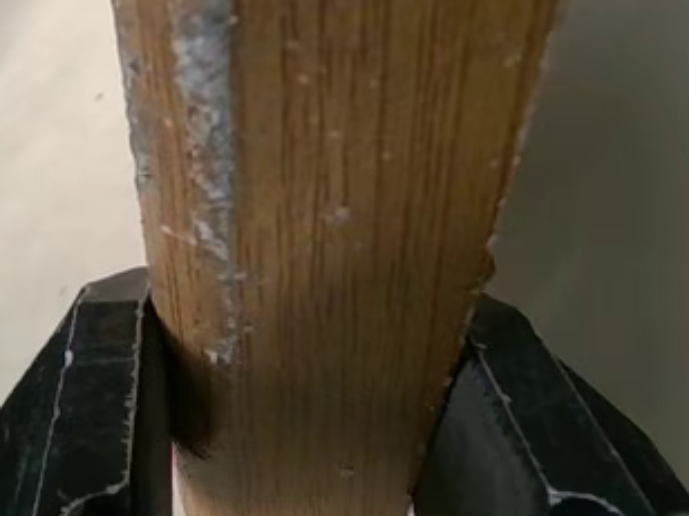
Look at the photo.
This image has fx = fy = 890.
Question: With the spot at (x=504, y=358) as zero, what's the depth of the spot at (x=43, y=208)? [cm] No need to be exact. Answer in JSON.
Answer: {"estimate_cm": 13}

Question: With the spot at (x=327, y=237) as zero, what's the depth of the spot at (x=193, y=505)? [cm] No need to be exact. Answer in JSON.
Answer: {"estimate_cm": 4}

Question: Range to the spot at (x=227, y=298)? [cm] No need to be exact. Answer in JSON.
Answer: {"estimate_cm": 7}

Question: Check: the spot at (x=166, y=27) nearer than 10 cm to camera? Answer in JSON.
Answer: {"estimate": true}

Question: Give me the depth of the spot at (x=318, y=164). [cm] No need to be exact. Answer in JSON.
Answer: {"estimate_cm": 6}

